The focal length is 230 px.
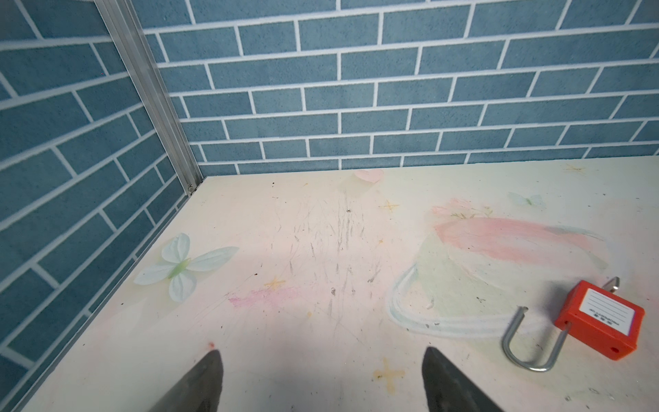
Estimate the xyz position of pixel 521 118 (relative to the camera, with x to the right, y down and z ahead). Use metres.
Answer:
(0.354, -0.176, 0.407)

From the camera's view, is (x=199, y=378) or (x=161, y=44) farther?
(x=161, y=44)

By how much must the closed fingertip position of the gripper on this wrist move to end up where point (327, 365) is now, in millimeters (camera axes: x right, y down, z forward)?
(7, 58, 98)

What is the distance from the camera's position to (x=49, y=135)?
0.854 feet

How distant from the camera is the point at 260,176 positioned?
44.6cm

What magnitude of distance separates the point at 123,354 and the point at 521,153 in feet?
2.17

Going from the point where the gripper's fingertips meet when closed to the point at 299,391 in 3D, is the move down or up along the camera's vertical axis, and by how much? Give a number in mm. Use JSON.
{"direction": "down", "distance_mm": 70}

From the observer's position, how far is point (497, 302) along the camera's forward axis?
0.728ft

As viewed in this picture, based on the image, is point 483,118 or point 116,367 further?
point 483,118

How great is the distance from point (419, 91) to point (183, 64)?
39.8 centimetres

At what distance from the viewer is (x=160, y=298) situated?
255 mm

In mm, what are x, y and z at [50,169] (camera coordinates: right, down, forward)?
(-303, -60, 259)

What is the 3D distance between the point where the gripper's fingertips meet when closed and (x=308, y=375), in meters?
0.11

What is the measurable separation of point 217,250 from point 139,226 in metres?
0.17

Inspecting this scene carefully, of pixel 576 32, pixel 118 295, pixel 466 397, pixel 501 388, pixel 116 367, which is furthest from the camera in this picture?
pixel 576 32

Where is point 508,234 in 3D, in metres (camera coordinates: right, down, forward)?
(0.234, 0.011, 0.287)

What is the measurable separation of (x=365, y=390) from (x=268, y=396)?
7.5 cm

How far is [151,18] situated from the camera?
0.35 m

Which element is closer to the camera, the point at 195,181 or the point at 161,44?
the point at 161,44

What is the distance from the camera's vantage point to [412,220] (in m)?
0.32

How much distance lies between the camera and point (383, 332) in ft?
0.68

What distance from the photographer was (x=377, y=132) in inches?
17.17

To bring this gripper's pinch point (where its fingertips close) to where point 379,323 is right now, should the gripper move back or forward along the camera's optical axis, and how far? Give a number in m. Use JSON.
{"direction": "forward", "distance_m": 0.121}

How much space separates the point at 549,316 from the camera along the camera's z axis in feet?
0.69

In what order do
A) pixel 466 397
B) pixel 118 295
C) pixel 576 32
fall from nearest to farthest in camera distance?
pixel 466 397, pixel 118 295, pixel 576 32

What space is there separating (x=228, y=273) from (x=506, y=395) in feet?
0.90

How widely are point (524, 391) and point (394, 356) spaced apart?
92 millimetres
